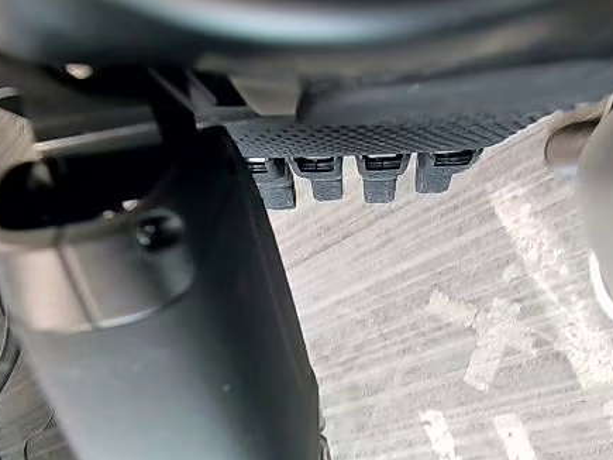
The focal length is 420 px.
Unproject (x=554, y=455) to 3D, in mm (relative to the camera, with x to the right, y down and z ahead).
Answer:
(362, 328, 562)

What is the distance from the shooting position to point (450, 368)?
628 mm

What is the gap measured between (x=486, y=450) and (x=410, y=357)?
0.611 feet

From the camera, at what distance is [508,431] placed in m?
0.593

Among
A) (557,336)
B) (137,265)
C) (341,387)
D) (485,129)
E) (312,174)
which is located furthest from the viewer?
(341,387)

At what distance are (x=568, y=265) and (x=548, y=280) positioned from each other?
0.030 metres

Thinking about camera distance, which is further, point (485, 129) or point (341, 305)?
point (341, 305)

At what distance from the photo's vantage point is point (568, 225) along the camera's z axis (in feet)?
1.691

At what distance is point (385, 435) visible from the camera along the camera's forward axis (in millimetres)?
707

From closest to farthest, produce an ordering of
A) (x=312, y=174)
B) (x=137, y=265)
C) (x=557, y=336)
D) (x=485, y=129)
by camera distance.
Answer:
1. (x=137, y=265)
2. (x=485, y=129)
3. (x=312, y=174)
4. (x=557, y=336)

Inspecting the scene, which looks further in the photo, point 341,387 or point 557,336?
point 341,387

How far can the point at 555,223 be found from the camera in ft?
1.718

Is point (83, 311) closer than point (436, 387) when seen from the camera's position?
Yes

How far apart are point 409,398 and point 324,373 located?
0.530 feet

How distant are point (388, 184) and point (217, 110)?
0.252 feet

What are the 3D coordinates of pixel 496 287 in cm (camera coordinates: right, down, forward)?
(26.8, 8.0, 57.4)

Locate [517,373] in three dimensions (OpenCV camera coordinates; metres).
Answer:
(0.305, 0.206, 0.574)

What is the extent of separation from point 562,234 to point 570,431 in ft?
0.927

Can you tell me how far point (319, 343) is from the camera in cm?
74.9

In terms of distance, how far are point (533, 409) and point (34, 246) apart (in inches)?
26.98

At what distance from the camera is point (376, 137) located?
0.083 meters

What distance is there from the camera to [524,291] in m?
0.554

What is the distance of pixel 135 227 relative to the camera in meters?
0.044
